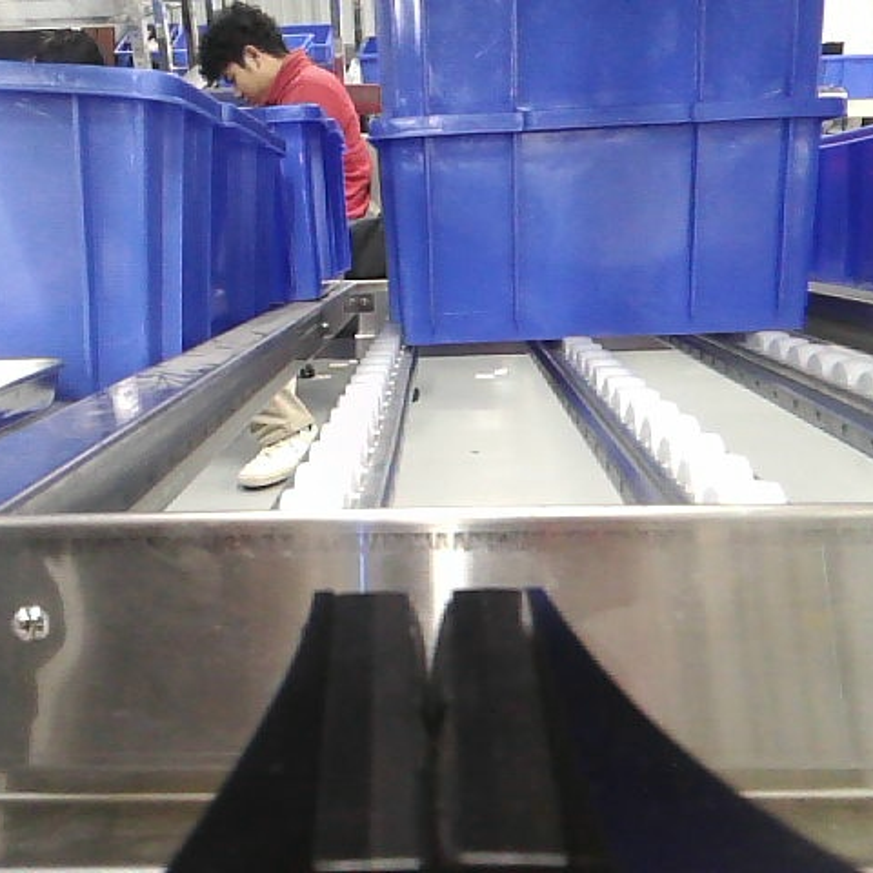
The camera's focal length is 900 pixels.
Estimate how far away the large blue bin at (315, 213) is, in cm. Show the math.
Actual size ≈ 20.4 cm
Opposite edges: (292, 106), (329, 278)
Size in the image = √((329 − 292)² + (278 − 106)²) = 176 px
Distance from the camera = focal length × actual size ÷ size in the image = 900 × 20.4 ÷ 176 = 104.3 cm
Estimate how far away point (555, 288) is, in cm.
73.3
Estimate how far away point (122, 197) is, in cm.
47.8
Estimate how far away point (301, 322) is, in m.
0.78
